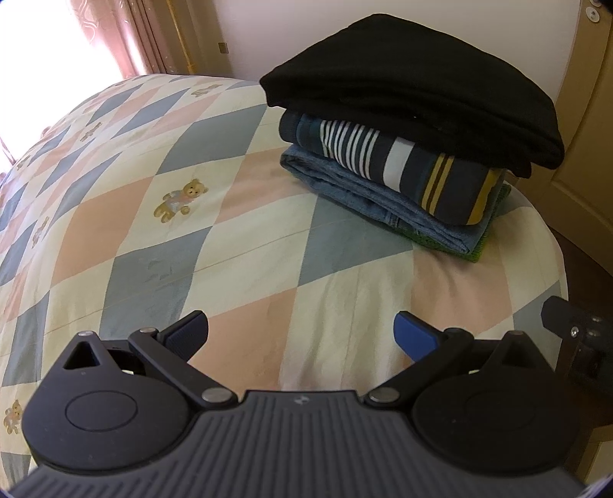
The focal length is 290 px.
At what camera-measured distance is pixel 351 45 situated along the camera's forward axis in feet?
0.885

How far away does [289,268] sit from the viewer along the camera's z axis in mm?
292

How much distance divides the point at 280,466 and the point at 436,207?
24.3 cm

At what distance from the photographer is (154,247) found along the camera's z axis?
316 mm

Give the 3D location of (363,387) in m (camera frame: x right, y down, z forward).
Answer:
(0.052, 0.123, 0.225)

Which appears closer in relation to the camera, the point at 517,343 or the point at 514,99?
the point at 517,343

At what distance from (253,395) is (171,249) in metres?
0.293

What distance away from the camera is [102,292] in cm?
28.7

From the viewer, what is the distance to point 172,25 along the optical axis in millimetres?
1196

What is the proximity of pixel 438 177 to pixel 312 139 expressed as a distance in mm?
136

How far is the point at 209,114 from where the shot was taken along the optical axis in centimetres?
45.3

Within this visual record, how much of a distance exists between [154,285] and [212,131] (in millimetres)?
266

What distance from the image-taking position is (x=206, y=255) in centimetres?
30.9

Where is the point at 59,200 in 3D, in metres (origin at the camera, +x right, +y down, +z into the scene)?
(-0.471, -0.087, 0.396)

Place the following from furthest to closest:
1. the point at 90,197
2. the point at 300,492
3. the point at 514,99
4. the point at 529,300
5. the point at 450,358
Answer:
the point at 90,197 → the point at 529,300 → the point at 514,99 → the point at 450,358 → the point at 300,492

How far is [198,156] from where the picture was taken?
394 mm

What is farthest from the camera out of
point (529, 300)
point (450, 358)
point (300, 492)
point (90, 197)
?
point (90, 197)

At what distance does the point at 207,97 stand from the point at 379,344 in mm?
553

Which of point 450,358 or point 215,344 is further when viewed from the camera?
point 215,344

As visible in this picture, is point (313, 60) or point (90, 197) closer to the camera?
point (313, 60)

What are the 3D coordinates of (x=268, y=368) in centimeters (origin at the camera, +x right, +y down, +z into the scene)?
(-3.1, 10.9, 23.9)

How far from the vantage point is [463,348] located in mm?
79

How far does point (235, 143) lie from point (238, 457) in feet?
1.405
